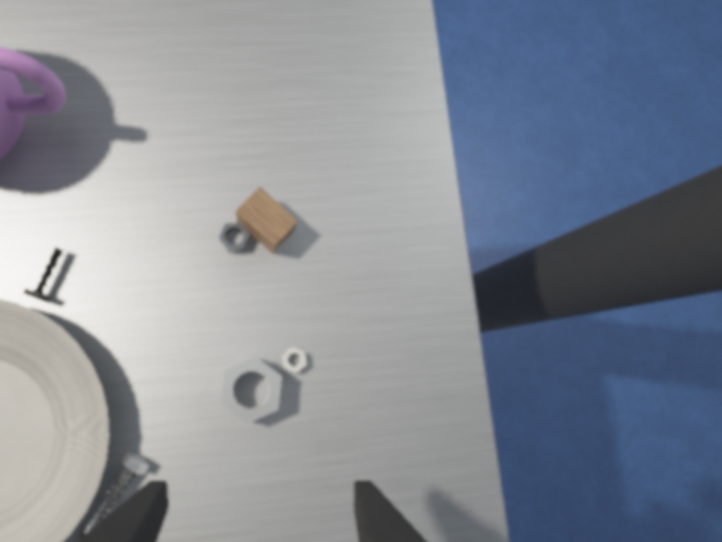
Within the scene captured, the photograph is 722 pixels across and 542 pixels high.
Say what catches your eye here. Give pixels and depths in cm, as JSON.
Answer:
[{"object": "bolt", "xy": [117, 490], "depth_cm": 25.1}, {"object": "block", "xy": [266, 220], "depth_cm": 28.8}, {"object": "nut", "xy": [251, 411], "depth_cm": 26.9}]

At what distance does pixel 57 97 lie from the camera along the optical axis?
25.6cm

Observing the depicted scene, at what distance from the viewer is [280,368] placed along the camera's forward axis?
0.294m

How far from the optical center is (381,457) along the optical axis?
0.974 ft

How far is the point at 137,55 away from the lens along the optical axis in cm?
31.2

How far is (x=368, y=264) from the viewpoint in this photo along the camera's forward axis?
31.9 cm

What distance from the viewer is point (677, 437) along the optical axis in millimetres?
1218

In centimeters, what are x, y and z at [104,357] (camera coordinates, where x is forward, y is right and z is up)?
(27.1, -14.8, -5.0)

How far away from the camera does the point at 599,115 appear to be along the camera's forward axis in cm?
134.4

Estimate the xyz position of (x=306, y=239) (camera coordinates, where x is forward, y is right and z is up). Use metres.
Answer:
(0.313, -0.036, 0.019)

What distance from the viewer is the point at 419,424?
30.6 centimetres
